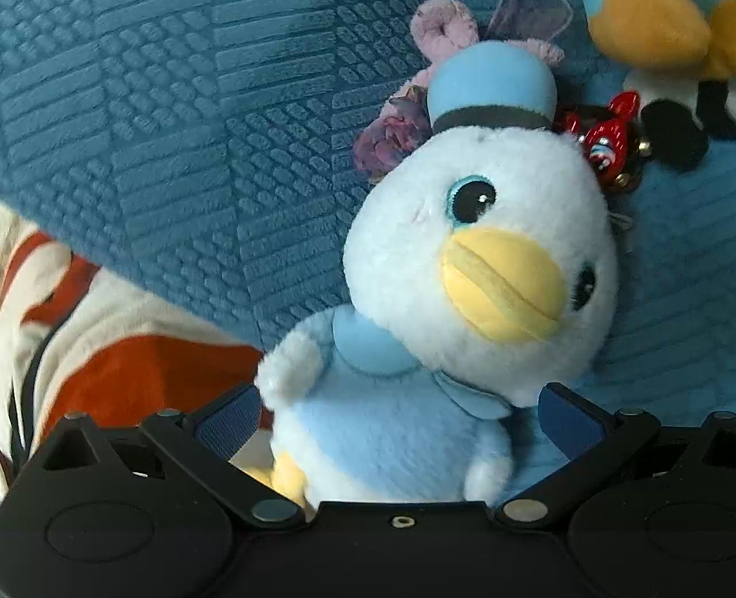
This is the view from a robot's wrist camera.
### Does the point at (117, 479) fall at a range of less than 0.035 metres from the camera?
No

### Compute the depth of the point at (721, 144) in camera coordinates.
15 centimetres

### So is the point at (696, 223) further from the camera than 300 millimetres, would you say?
No

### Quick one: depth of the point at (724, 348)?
13 centimetres

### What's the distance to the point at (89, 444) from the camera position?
7 centimetres

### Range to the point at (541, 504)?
6 centimetres

